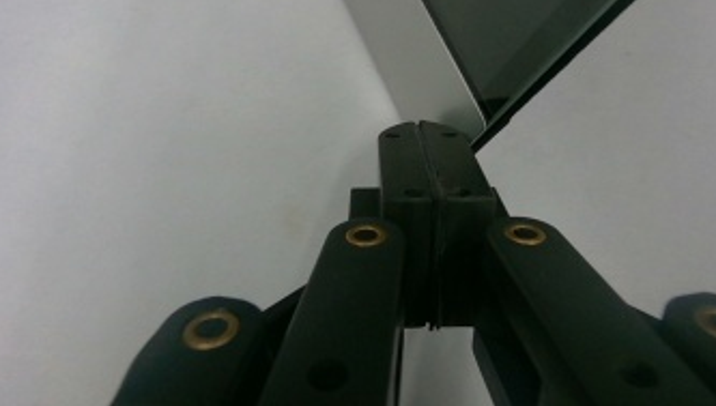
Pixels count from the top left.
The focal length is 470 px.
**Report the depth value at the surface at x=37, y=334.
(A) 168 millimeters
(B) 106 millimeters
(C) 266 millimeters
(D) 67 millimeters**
B

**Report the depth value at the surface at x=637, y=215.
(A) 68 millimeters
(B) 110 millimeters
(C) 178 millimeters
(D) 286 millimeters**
B

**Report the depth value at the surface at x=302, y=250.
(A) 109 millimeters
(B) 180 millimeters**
A

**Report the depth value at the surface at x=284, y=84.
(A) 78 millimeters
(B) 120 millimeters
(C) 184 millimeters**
B

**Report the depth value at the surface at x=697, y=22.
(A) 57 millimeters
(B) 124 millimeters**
B

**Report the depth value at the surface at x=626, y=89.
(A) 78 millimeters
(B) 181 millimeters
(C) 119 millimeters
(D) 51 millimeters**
C

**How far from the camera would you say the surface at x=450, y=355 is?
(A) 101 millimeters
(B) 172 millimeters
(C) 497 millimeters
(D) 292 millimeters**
A

